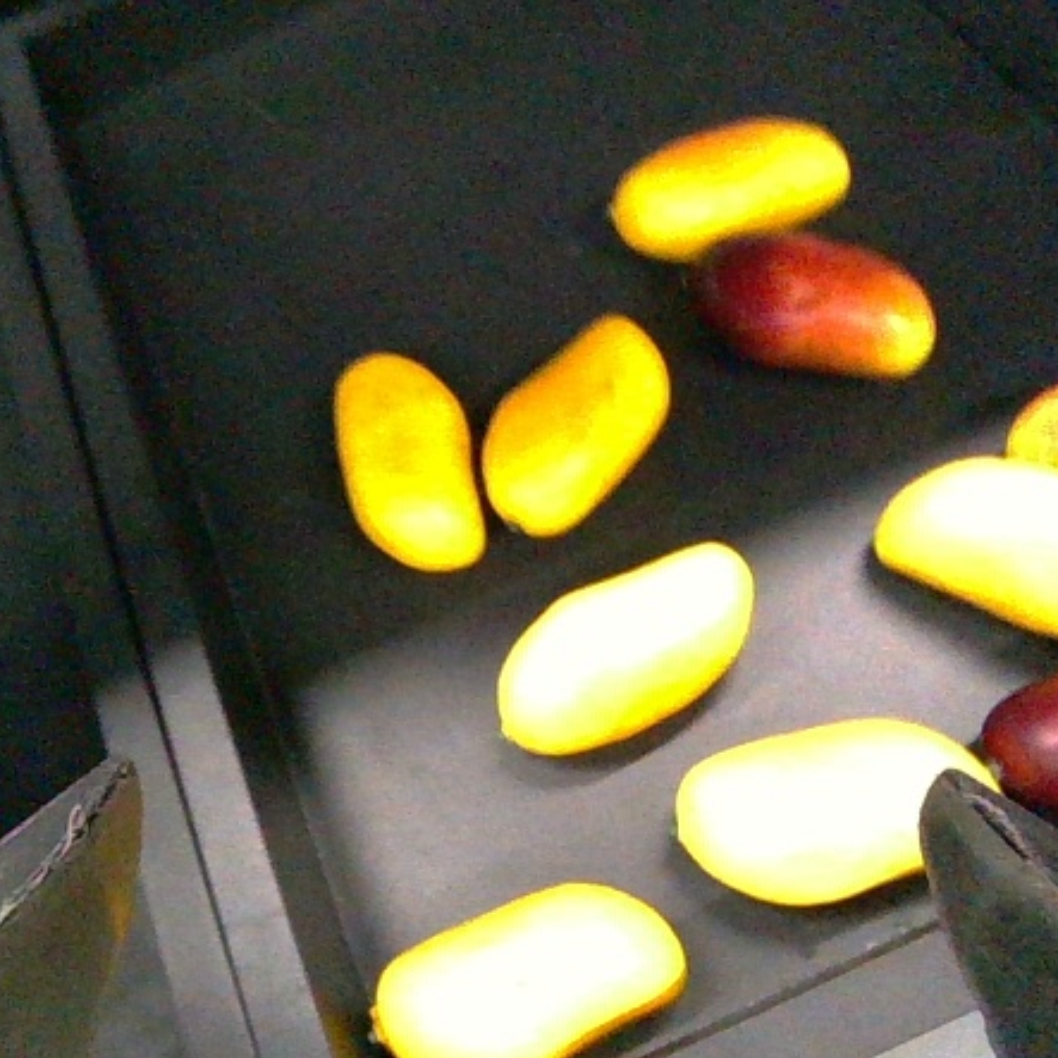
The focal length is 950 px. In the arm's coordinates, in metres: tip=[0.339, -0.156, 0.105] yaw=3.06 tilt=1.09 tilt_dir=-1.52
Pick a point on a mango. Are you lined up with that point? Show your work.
Mango: at (624, 648)
Where the gripper would land if lowered vertically: (658, 1048)
Gap right in the image ≈ 0.002 m
Gap up in the image ≈ 0.147 m
Image right, in the arm's axes = (cos(yaw), sin(yaw)) = (cos(3.06), sin(3.06)) = (-0.997, 0.082)
Image up, in the arm's axes = (-sin(yaw), cos(yaw)) = (-0.082, -0.997)
Move = gap right × image right + gap up × image up = 0.002 × (-0.997, 0.082) + 0.147 × (-0.082, -0.997) = (-0.014, -0.146) m
New position = tip + move = (0.339, -0.156) + (-0.014, -0.146) = (0.325, -0.302) m
Length of the move = √((-0.014)² + (-0.146)²) = 0.147 m
Lined up (within 0.02 m)? 0.147 ≥ 0.02, so no
